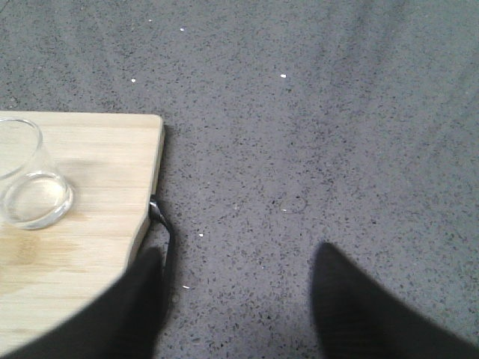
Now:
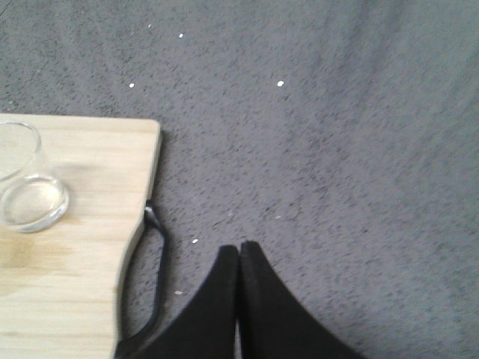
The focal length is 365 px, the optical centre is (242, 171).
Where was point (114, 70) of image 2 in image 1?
[115, 66]
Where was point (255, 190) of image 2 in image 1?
[261, 183]
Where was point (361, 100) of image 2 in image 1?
[366, 91]
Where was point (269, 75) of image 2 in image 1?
[272, 68]
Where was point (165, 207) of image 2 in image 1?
[169, 202]
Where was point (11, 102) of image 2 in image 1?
[13, 100]
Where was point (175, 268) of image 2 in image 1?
[182, 263]
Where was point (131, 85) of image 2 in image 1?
[132, 80]
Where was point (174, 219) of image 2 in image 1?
[180, 214]
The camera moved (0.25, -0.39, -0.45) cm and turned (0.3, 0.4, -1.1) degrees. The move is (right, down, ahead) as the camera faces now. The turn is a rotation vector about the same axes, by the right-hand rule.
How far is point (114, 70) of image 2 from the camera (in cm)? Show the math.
Same point in image 1: (115, 66)
Lens distortion: small
With the camera's turn undone = (115, 66) rotated by (-0.3, -0.4, 1.1) degrees = (114, 65)
Parallax in y = 65 - 70 = -5 px, too small to triangulate
Depth ~ 38.9 cm
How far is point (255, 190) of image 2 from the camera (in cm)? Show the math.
Same point in image 1: (261, 183)
Lens distortion: small
With the camera's turn undone = (261, 183) rotated by (-0.3, -0.4, 1.1) degrees = (258, 185)
Parallax in y = 185 - 190 = -5 px, too small to triangulate
Depth ~ 30.1 cm
